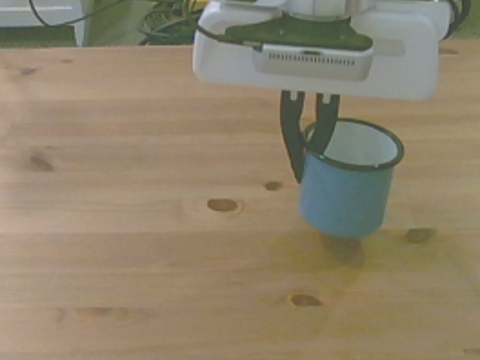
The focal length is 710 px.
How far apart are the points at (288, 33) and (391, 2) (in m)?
0.083
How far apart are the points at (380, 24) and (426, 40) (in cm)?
3.7
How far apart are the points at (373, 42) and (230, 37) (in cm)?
11.5
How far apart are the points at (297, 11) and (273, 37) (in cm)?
4.6
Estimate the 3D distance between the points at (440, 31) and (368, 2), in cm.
6.7
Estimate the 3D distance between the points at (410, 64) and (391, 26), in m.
0.036
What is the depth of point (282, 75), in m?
0.589
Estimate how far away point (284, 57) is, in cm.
58.1
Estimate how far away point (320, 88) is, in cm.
58.9
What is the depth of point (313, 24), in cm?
54.8
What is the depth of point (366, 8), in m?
0.544
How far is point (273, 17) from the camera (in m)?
0.560
